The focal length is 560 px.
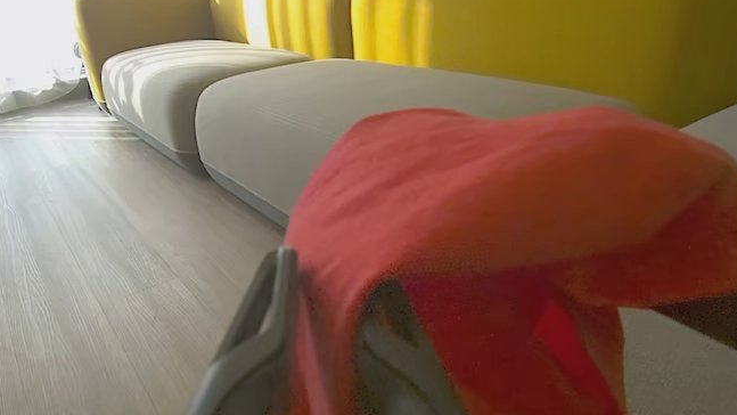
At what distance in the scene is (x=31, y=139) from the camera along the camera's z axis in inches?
104.93

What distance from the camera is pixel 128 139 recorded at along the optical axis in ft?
8.167

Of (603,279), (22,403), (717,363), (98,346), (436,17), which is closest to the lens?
(603,279)

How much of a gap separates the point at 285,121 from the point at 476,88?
1.429ft

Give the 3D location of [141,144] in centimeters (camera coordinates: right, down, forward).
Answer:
(-100.3, -27.9, 239.2)

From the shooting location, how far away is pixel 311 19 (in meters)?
2.077

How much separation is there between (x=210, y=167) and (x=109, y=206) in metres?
0.382

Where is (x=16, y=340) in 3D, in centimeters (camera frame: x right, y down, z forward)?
(-75.3, 28.4, 114.2)

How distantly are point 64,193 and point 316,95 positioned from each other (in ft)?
3.864

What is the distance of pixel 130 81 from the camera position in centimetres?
222.9

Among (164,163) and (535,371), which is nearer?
(535,371)

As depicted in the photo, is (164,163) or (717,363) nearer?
(717,363)

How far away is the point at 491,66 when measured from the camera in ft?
4.761

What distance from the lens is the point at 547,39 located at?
1.310m

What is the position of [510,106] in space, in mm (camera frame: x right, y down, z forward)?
(266, -191, 1060)

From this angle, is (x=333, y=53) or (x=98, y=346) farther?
(x=333, y=53)

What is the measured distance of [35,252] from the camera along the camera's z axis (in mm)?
1512

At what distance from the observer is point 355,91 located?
4.219 feet

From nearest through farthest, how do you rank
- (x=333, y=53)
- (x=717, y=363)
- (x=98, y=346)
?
(x=717, y=363), (x=98, y=346), (x=333, y=53)

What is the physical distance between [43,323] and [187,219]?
0.521 metres

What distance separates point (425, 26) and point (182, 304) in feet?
3.346

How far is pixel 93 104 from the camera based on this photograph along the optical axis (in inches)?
129.58

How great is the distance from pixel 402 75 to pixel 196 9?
72.19 inches
